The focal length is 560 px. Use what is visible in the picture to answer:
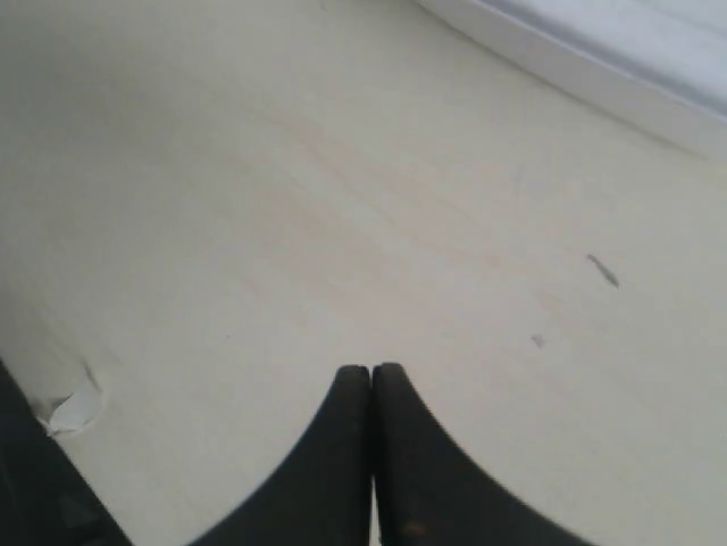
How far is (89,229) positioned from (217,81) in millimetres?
111

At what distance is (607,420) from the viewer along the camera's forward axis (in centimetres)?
19.6

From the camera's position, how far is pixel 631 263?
199 millimetres

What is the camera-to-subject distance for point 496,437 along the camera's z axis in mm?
210

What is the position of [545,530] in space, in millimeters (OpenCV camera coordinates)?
(20, 31, 62)

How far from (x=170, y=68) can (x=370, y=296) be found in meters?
0.171

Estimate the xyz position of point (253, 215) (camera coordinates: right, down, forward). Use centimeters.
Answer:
(-5.2, -1.7, 26.9)

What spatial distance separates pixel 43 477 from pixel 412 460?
0.995ft

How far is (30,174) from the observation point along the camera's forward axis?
0.340 metres

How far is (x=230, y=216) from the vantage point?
27.5cm

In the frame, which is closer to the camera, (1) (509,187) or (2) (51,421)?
(1) (509,187)

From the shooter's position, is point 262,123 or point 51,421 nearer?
point 262,123

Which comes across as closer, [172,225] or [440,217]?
[440,217]

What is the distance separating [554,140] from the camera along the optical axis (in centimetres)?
21.5

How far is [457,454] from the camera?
0.269ft

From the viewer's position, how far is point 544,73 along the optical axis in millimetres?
218

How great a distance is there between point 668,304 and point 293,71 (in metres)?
0.189
